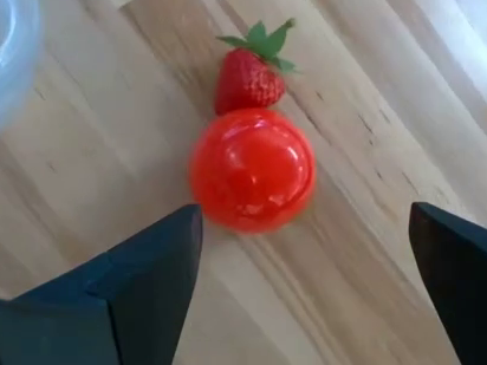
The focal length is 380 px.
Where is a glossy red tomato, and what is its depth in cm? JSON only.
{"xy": [252, 158], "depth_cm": 15.0}
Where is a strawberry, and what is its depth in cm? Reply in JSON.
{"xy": [252, 70], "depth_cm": 16.9}
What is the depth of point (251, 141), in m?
0.151
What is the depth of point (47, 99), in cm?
17.0
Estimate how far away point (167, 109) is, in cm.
18.5
